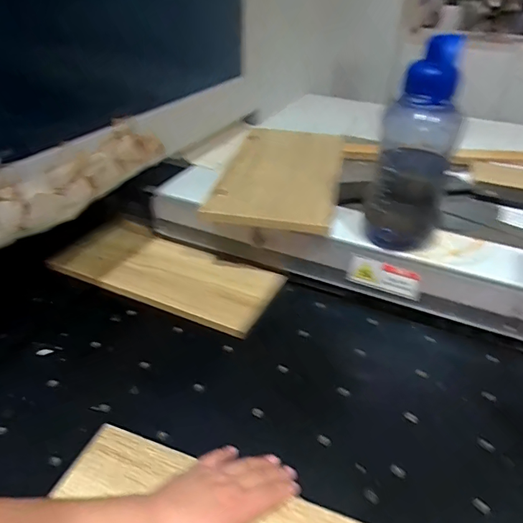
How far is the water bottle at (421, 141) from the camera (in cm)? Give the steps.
Edges: (444, 34), (391, 250)
True span ≈ 29.1 cm
Apparent span = √((444 - 391)² + (250 - 34)²) = 222 px
Focal length ≈ 450 px
Depth = focal length · true span / apparent span = 450 · 29.1 / 222 = 59.0 cm
